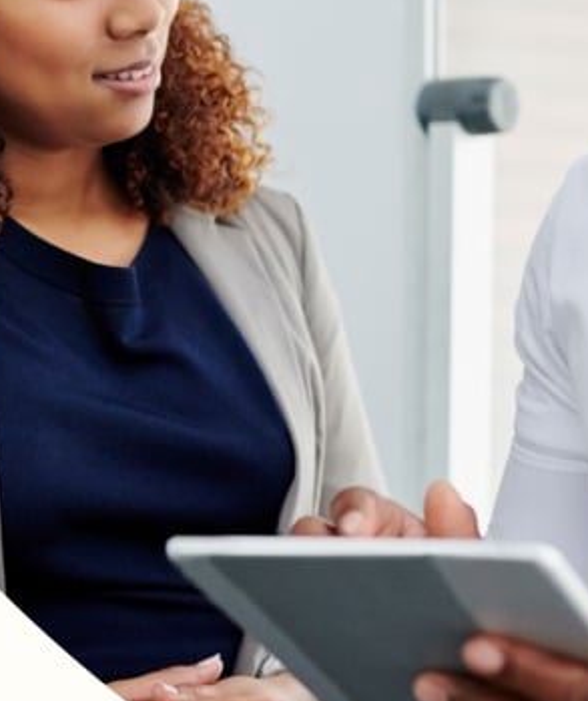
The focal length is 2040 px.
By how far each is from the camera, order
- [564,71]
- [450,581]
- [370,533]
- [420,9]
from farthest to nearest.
[564,71], [420,9], [370,533], [450,581]

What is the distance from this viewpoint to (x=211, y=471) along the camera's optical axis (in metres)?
0.69

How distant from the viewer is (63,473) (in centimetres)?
67

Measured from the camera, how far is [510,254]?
1983 millimetres

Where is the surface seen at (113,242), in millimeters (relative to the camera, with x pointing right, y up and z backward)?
(-63, 38, -716)

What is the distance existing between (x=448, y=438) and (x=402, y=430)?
3 cm

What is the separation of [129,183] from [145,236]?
2cm

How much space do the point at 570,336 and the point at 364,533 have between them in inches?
5.0

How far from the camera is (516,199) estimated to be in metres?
1.97

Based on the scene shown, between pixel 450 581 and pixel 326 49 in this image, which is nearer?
pixel 450 581

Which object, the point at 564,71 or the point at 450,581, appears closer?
the point at 450,581

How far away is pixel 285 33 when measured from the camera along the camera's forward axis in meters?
1.14

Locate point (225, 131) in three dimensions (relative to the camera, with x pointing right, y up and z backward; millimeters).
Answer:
(-25, 80, -745)

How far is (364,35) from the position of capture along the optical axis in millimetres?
1108

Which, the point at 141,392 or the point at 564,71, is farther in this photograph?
the point at 564,71

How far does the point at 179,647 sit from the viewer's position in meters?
0.70

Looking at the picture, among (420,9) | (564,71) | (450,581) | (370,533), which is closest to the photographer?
(450,581)

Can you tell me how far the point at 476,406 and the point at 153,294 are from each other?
427mm

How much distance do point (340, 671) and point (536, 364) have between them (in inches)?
8.6

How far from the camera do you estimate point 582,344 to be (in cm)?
71

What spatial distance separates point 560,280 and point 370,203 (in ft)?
1.28

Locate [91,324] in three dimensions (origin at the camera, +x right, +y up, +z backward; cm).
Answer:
(-7, 1, -70)

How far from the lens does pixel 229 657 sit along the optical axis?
2.35ft
